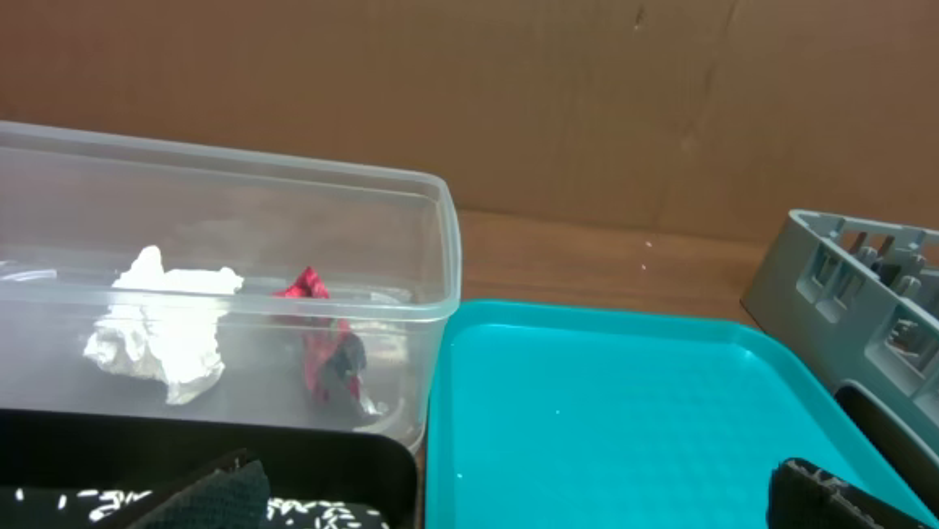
From the wrist camera view, is the white tissue on the gripper's left side?
A) No
B) Yes
-> B
How far forward, along the gripper's axis, is the white tissue from the tips of the jaws?
A) 11.1 inches
B) 5.2 inches
-> B
